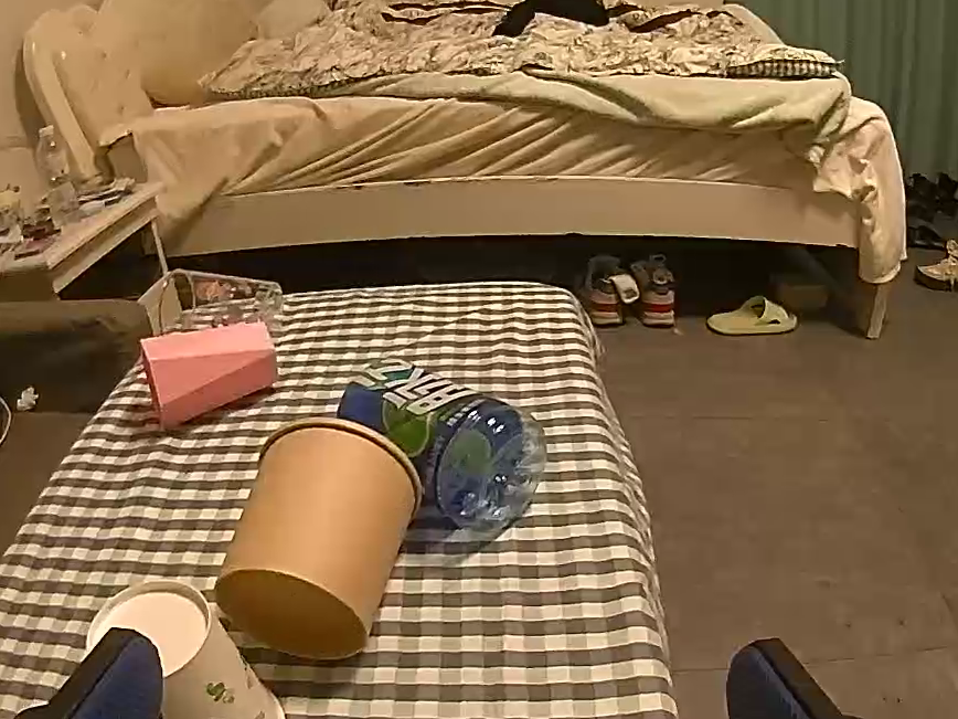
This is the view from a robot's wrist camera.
Give your best guess for how wide the brown paper cup at [334, 494] is.
[a] 7.3 centimetres
[b] 11.0 centimetres
[a]
What distance is the blue plastic bottle from the camera at?
[a] 16.9 centimetres
[b] 152.2 centimetres
[c] 35.2 centimetres
[d] 73.2 centimetres
[c]
How long is the brown paper cup at [334, 494]?
[a] 5.4 centimetres
[b] 2.6 centimetres
[c] 11.4 centimetres
[d] 24.1 centimetres
[c]
